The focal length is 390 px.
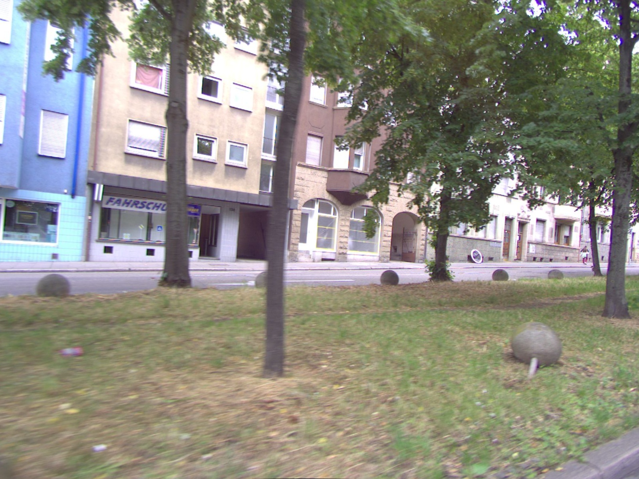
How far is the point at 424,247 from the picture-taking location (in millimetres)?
25362

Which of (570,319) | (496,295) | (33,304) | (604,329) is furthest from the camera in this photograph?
(496,295)

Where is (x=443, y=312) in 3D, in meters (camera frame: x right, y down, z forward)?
(2.00, 1.14, 6.45)

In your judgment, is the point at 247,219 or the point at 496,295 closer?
the point at 496,295

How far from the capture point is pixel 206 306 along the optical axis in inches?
229

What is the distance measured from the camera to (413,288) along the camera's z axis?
8865 mm

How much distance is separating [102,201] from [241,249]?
33.6ft

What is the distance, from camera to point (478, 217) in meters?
7.28

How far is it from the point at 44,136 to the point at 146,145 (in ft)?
11.8

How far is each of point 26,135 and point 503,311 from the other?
16468 millimetres

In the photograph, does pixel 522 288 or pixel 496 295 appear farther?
pixel 522 288

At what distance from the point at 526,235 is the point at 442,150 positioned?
86.1 ft

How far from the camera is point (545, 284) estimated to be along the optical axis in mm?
10679

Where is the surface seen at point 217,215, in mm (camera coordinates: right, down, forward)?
(-4836, -1096, 18554)

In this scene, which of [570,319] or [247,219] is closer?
[570,319]

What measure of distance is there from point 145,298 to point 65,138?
12076 mm

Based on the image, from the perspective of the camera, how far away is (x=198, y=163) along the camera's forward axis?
689 inches

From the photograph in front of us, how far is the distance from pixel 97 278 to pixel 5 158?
706 cm

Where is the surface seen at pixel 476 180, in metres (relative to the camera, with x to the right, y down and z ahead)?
(3.01, -1.09, 7.68)

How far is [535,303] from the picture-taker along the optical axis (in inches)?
312

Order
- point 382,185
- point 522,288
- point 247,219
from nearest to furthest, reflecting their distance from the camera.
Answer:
point 382,185 → point 522,288 → point 247,219

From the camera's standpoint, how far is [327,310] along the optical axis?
6.36 metres

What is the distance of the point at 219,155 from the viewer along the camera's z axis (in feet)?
59.3
